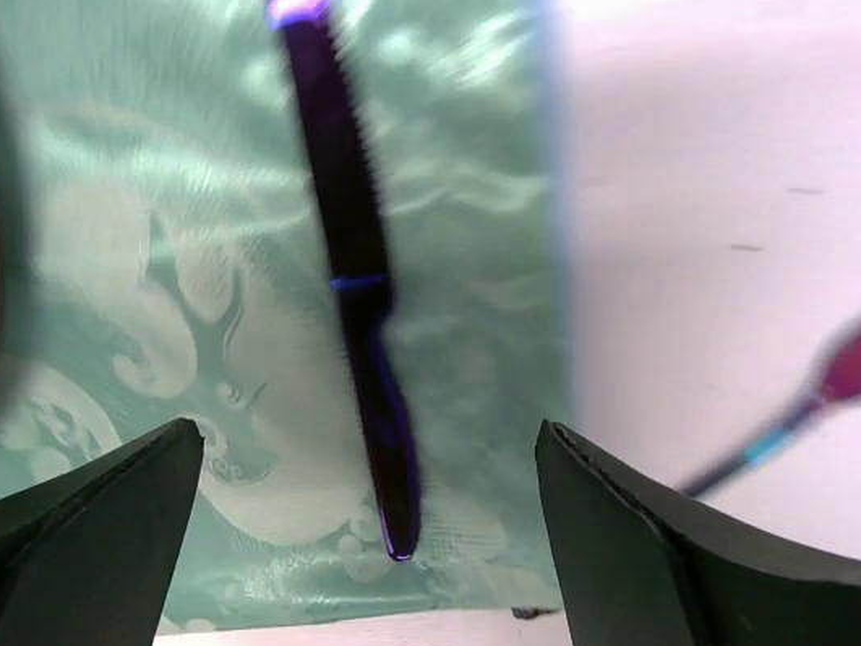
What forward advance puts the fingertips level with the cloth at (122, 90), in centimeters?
That'd be 8.7 centimeters.
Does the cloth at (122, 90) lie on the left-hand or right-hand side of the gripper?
Left, as far as I can tell.
